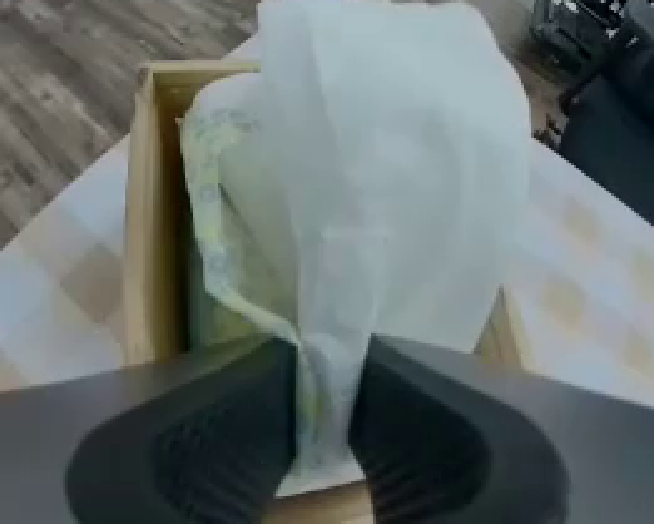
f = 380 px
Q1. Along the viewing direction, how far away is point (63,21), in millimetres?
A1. about 1083 mm

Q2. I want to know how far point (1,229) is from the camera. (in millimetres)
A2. about 859 mm

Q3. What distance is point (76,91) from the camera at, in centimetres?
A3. about 101.8 cm

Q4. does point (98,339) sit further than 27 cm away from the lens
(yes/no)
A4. no

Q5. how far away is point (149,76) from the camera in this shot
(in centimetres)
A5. about 12.4 cm

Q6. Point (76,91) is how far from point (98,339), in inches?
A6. about 48.9 in

